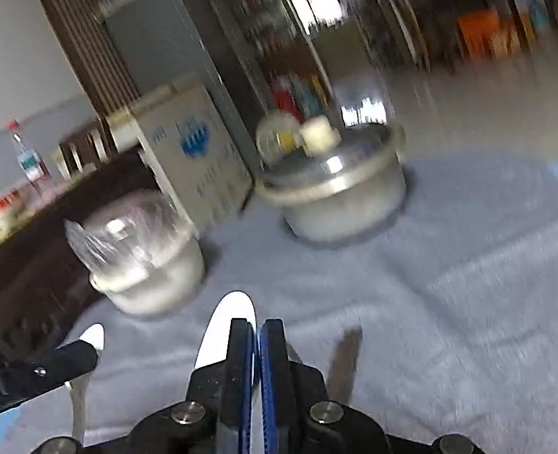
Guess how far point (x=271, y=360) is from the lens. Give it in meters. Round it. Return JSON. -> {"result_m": 0.1}
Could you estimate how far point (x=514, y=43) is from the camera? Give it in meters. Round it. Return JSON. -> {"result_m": 3.3}
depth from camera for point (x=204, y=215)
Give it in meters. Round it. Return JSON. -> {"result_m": 2.1}
